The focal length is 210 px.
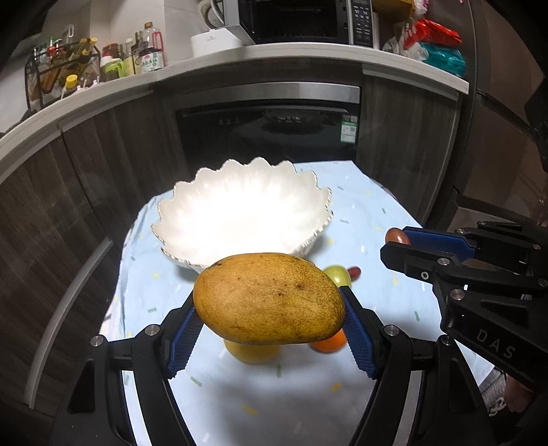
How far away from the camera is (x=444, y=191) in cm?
52.2

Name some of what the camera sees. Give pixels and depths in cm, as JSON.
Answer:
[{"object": "mango", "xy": [269, 298], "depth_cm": 8.6}]

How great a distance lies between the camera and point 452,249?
0.095 m

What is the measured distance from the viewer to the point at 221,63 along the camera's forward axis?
43.4cm

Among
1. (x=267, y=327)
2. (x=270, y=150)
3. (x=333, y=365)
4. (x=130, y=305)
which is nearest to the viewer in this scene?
(x=267, y=327)

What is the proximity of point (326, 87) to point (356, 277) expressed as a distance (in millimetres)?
481

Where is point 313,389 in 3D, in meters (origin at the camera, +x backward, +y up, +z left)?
(-0.172, -0.162, -0.044)

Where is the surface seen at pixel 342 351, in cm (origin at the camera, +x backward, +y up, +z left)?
(-20.1, -13.3, -8.0)

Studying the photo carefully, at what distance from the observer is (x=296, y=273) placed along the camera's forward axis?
97 mm

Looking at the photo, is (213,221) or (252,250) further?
(213,221)

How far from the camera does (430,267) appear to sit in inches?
3.38

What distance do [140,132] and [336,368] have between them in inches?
28.57

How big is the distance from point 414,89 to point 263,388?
70.7 cm

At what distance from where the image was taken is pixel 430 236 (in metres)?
0.109

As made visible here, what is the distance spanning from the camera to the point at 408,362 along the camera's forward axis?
5.2cm

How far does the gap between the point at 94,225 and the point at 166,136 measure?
0.400 metres

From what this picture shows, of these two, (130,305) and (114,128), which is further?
(114,128)

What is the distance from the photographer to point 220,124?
1.922 ft
